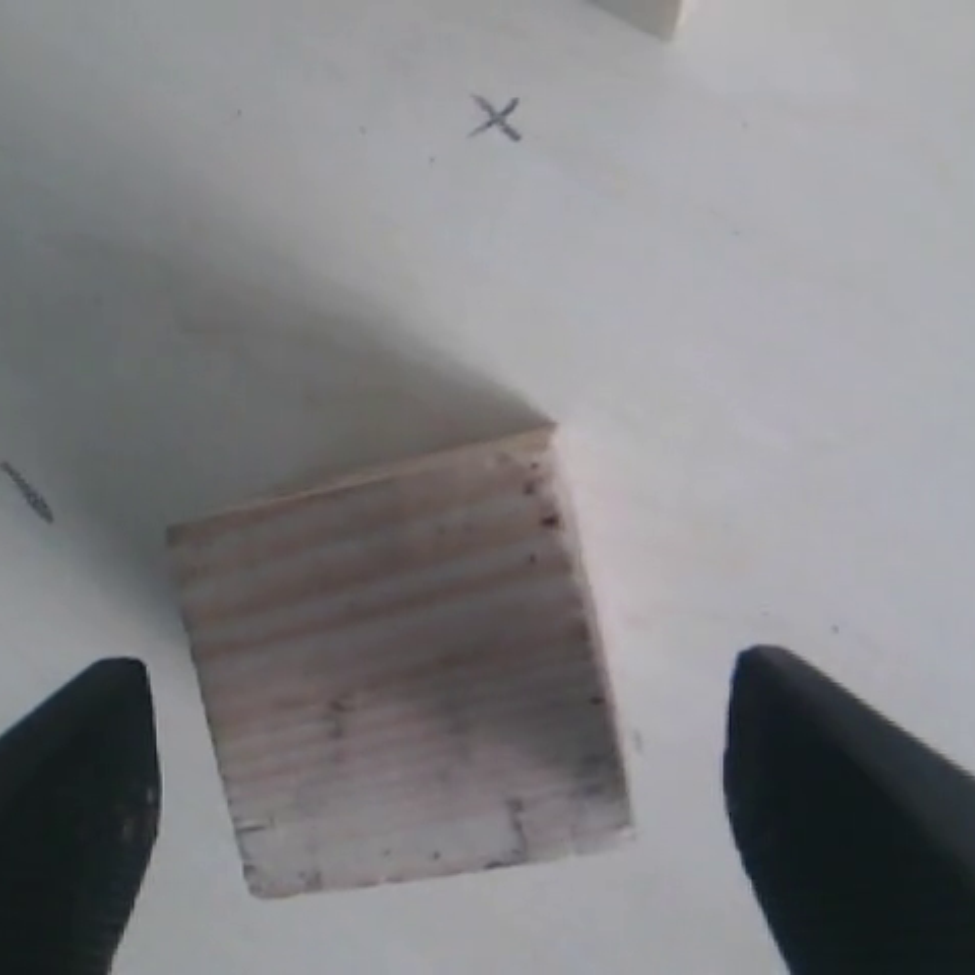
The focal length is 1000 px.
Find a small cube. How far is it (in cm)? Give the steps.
Position in the image: (395, 638)
Endpoints: (210, 723), (596, 634)
Span in the image = √((596 − 210)² + (723 − 634)²) = 396 px
True span ≈ 5.0 cm
Distance from the camera = focal length × true span ÷ span in the image = 1000 × 5.0 ÷ 396 = 12.6 cm
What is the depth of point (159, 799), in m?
0.120
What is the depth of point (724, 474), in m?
0.165
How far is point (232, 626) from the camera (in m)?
0.127
